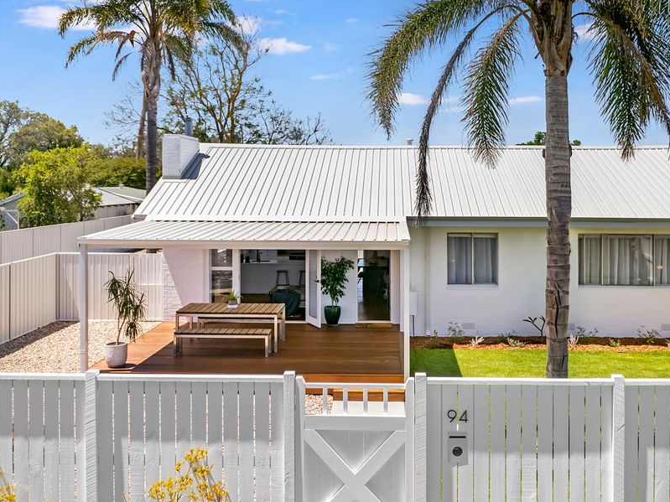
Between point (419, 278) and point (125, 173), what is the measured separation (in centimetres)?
3789

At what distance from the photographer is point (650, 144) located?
65.9 ft

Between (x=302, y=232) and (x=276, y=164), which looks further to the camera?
(x=276, y=164)

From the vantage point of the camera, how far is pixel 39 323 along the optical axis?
58.8 ft

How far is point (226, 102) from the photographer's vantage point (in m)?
41.0

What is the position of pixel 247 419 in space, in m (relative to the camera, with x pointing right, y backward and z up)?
(-0.62, -5.66, -1.21)

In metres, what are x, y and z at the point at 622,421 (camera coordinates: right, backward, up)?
(2.05, -5.40, -1.21)

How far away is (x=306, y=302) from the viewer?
674 inches

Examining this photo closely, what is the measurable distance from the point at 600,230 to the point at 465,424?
40.2ft

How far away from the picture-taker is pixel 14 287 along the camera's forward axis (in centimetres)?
1663

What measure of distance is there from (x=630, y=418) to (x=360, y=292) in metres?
11.9

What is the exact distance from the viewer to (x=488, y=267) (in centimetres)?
1694

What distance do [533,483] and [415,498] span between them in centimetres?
86

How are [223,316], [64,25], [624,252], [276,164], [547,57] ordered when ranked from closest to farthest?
[547,57] → [223,316] → [624,252] → [276,164] → [64,25]

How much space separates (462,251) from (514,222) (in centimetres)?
141

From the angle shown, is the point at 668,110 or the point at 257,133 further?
the point at 257,133

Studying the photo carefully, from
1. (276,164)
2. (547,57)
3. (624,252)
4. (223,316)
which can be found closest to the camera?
(547,57)

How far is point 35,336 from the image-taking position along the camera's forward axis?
16.8 metres

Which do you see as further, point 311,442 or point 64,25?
point 64,25

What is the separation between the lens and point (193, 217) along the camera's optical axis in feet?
55.2

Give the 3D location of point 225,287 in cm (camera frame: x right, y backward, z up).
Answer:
(-244, -1777, -83)

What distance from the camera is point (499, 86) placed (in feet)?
35.5

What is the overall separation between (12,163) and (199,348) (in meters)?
60.7
